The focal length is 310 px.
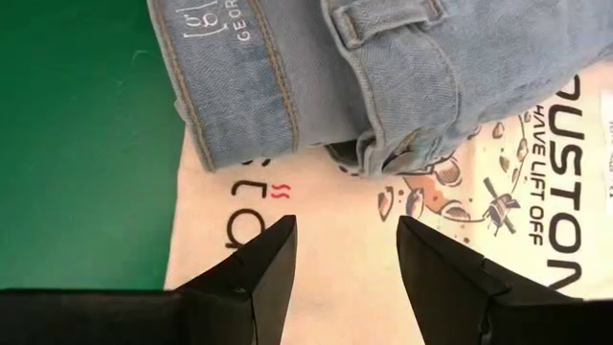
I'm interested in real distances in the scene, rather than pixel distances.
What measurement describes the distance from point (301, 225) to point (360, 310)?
0.051 m

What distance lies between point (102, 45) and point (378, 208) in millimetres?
159

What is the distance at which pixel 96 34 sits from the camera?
148mm

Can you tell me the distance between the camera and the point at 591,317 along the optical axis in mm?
37

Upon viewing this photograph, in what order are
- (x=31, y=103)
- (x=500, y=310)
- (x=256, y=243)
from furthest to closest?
(x=31, y=103)
(x=256, y=243)
(x=500, y=310)

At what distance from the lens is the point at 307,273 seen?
149mm

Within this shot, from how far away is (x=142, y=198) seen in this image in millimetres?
145

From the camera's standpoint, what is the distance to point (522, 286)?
0.060m

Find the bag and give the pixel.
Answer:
(460, 239)

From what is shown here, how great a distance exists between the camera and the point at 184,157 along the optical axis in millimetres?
150

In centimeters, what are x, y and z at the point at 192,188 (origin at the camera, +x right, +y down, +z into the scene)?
(-5.5, 0.6, 14.7)

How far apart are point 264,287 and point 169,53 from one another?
3.63 inches

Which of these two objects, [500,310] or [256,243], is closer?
[500,310]

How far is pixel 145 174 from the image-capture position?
147 mm

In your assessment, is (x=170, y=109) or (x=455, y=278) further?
(x=170, y=109)

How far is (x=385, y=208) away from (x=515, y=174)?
8.7cm

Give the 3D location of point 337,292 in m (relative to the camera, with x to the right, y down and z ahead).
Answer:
(0.014, 0.057, 0.151)

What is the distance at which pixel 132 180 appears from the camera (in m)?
0.145
